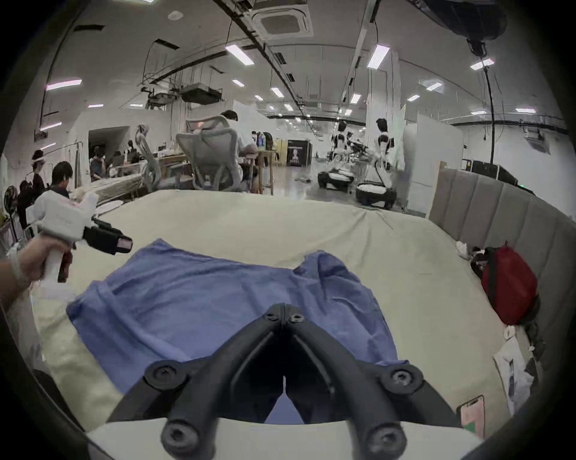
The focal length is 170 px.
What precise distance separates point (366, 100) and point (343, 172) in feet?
11.654

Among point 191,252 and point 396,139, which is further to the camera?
point 396,139

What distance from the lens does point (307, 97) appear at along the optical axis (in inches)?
242.88

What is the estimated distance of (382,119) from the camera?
7.111 feet

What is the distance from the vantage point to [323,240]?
531 millimetres

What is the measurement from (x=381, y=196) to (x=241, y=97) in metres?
7.383

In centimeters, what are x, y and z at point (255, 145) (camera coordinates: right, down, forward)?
(-30.0, -77.3, 142.0)

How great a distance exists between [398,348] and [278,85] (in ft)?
26.824

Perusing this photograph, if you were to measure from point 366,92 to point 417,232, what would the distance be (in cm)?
692.4

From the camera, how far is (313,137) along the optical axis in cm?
661.1

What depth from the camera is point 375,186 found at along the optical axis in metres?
2.605

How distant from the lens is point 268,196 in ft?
3.164

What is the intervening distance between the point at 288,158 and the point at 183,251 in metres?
7.139

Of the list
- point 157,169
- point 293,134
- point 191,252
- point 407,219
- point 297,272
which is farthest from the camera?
point 293,134

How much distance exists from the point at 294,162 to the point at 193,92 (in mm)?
5027

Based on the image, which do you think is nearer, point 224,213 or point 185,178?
point 224,213

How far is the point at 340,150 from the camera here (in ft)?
10.412

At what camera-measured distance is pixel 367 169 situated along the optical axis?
327.9cm

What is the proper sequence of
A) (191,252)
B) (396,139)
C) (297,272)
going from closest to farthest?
(297,272) < (191,252) < (396,139)

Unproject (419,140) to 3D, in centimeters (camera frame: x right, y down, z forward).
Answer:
(216.3, -149.0, 200.6)

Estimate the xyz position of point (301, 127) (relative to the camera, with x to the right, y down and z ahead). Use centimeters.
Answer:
(59.2, -446.5, 656.2)

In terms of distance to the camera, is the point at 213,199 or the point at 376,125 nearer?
the point at 213,199

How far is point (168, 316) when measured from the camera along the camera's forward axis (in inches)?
8.92
